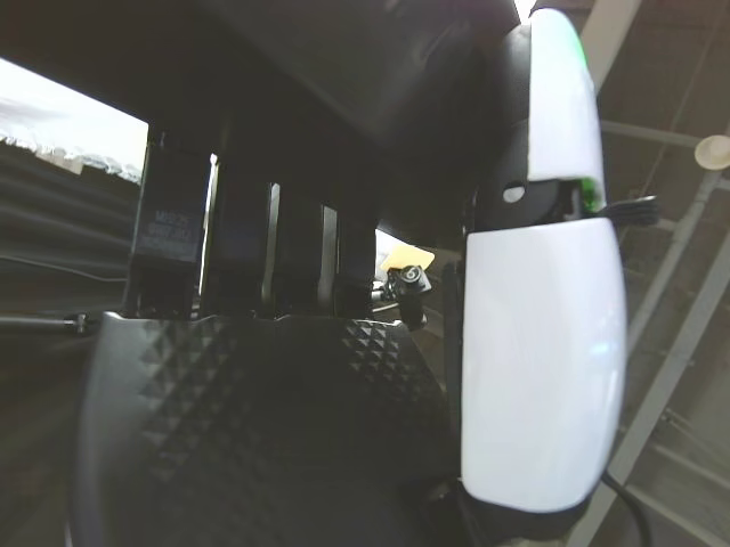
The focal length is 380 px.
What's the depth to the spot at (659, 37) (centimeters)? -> 229.1 centimeters
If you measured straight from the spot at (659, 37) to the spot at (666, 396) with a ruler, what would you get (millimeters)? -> 2202 millimeters
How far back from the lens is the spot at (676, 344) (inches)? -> 78.4 inches
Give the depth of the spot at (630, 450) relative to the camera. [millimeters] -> 2033 millimeters
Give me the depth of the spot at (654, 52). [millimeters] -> 2300 millimeters
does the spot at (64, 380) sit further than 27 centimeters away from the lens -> yes
